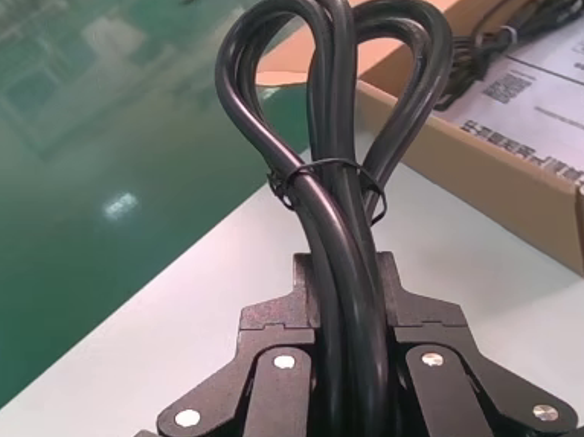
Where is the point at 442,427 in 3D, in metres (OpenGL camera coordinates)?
(0.023, -0.032, -0.100)

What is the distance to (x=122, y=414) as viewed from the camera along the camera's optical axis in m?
0.37

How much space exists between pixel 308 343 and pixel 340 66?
6.9cm

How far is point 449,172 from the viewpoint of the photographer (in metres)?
0.36

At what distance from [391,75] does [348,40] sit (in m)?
0.26

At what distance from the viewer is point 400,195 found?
393 mm

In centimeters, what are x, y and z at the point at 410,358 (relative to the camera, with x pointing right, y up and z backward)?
(2.2, -2.6, -12.1)

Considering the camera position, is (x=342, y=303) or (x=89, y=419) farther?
(x=89, y=419)

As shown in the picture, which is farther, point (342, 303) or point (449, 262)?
point (449, 262)

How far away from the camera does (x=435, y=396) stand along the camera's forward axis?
4.27 inches

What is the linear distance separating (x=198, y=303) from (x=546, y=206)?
21.5 cm

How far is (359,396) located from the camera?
125 mm

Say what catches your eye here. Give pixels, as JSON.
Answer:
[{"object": "cable", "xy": [324, 64]}]

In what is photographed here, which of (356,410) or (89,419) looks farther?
(89,419)

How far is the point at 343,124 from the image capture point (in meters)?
0.16

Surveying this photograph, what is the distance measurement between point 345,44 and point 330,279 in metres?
0.06

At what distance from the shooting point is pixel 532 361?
279mm

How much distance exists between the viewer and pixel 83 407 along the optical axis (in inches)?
15.42
